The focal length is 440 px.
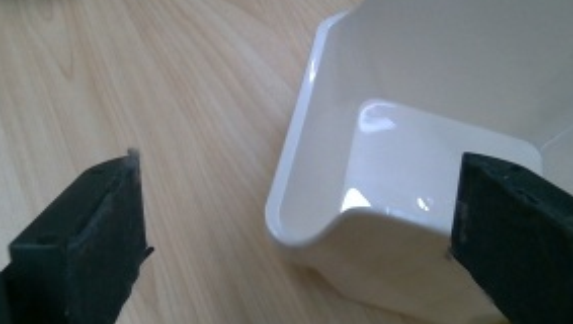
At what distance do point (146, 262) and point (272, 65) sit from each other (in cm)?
14.5

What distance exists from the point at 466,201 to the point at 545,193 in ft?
0.055

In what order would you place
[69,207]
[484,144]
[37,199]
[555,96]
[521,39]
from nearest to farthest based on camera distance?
[69,207] < [37,199] < [521,39] < [555,96] < [484,144]

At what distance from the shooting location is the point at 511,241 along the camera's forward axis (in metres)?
0.081

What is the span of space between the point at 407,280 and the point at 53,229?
0.153m

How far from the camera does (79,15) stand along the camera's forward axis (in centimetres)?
27.6

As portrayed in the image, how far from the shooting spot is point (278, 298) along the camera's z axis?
218mm

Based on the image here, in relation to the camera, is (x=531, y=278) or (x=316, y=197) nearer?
(x=531, y=278)

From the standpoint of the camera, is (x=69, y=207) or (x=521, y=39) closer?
(x=69, y=207)

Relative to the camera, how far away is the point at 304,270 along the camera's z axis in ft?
0.748

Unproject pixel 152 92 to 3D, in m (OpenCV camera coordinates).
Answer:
(-0.081, -0.042, 0.259)

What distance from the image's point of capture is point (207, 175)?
0.794 feet

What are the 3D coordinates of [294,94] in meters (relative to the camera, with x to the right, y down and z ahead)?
(0.005, -0.043, 0.278)

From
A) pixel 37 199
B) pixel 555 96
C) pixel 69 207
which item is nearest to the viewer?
pixel 69 207

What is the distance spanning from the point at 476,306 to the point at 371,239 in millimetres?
69

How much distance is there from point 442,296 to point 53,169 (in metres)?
0.200

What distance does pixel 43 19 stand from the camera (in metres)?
0.269

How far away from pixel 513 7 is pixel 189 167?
18.9 centimetres

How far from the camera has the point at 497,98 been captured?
0.893ft

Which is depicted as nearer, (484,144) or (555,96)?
(555,96)

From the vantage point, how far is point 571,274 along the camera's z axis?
0.224 ft

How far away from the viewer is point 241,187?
9.55 inches

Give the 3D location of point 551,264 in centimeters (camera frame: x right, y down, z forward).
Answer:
(4.2, 1.6, 7.2)
